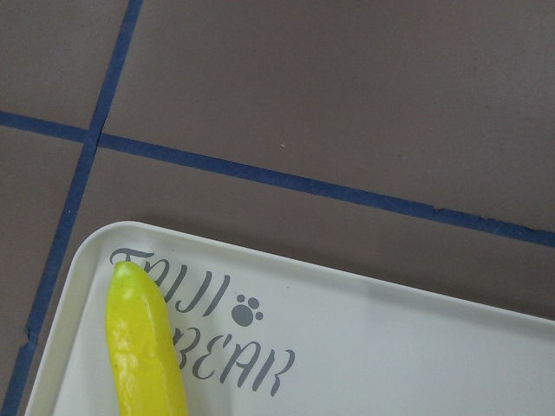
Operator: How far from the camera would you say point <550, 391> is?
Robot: 9.7 inches
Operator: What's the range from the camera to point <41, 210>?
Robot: 10.6 inches
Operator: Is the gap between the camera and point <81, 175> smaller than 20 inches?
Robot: yes
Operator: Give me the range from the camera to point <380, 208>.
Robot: 10.5 inches
